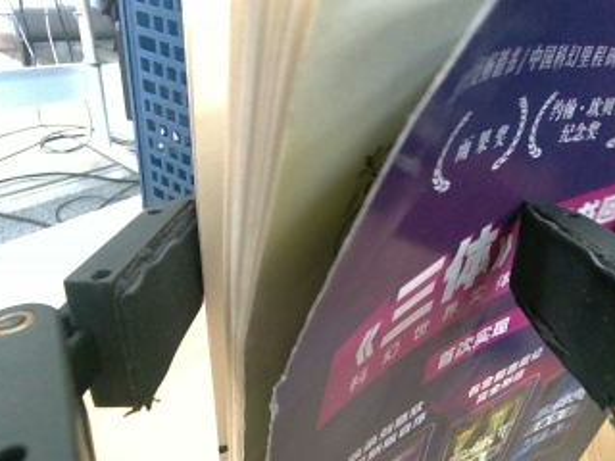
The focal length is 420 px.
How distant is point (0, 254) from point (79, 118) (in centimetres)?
199.9

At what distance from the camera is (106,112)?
1.89 meters

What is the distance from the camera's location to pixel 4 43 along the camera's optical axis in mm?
2446

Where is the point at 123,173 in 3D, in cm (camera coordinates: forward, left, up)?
(177.1, 75.6, 23.5)

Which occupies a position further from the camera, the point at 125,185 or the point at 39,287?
the point at 125,185

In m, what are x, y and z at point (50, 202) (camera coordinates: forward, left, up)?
(1.527, 0.906, 0.099)

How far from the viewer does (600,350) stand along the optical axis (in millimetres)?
73

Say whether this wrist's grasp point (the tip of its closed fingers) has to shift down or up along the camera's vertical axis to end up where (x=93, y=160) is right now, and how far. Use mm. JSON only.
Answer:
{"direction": "up", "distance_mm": 296}

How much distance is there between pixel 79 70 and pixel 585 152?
77.12 inches

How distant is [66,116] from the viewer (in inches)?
82.09

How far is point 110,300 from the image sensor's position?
6.9 cm

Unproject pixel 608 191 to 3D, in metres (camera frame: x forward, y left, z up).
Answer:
(0.107, -0.081, 0.011)

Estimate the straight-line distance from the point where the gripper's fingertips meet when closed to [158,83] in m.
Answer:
0.32

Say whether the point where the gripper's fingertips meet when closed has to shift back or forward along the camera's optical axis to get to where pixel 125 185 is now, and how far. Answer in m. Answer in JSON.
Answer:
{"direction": "forward", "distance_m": 1.587}

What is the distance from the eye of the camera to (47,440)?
49mm

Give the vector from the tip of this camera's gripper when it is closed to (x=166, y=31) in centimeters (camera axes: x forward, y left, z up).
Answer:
(24.0, 12.6, 15.8)

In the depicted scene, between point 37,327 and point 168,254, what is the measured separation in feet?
0.08

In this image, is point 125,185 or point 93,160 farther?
point 93,160

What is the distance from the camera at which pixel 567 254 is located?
0.257 feet

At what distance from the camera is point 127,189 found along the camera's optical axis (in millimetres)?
1667

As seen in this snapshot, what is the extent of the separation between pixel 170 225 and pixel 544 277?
3.15 inches

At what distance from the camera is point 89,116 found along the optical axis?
6.815 feet

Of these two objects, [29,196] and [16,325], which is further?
[29,196]

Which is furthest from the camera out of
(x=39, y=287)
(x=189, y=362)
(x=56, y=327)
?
(x=39, y=287)

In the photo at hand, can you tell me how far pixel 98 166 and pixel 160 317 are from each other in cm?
193.4

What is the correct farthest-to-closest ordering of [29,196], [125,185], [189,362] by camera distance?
1. [125,185]
2. [29,196]
3. [189,362]

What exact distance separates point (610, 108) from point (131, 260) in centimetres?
10.8
